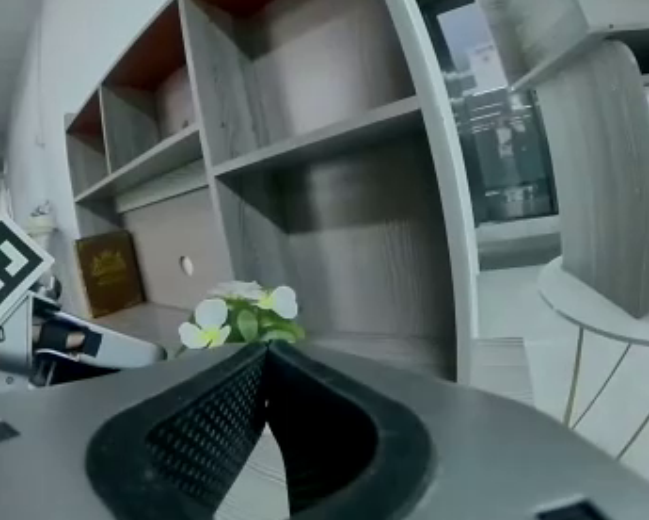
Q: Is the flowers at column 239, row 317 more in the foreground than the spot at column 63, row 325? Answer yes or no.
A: No.
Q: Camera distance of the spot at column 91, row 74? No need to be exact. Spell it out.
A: Six hundred forty-five millimetres.
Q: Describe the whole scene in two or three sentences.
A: A gripper with black, textured fingers is in the foreground, facing a grey wood-grain shelving unit whose compartments are mostly empty. White flowers with green leaves show just beyond the fingertips, and a dark brown box or book with gold markings stands to the left, near a device with a black-and-white marker. On the right are a glass-fronted area and a round white table with thin legs.
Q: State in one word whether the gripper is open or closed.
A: Closed
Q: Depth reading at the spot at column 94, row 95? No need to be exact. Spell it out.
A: Four hundred twenty-five millimetres.
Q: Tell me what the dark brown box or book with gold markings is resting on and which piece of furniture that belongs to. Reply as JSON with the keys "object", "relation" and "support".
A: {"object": "dark brown box or book with gold markings", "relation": "on", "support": "lower surface of the wooden shelving unit"}
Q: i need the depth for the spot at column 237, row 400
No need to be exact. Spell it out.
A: Ninety-two millimetres.
